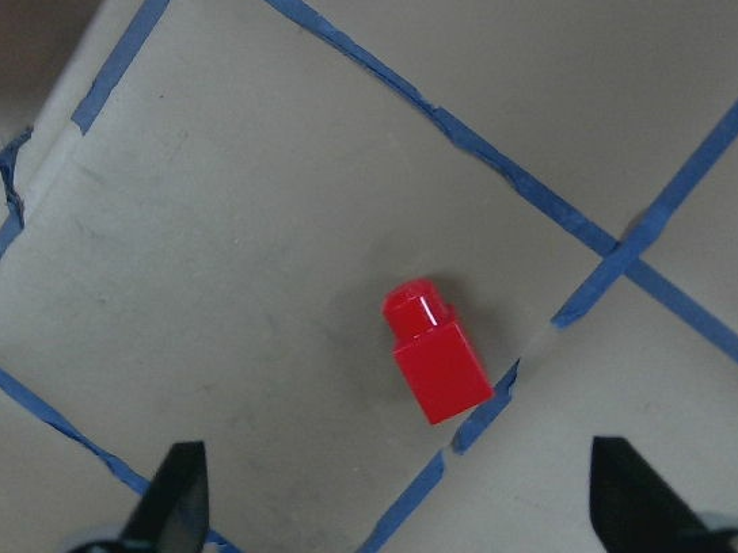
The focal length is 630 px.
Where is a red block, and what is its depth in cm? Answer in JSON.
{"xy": [434, 355], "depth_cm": 26.4}
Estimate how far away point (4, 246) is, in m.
0.309
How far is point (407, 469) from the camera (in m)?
0.306
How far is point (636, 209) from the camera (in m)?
0.275
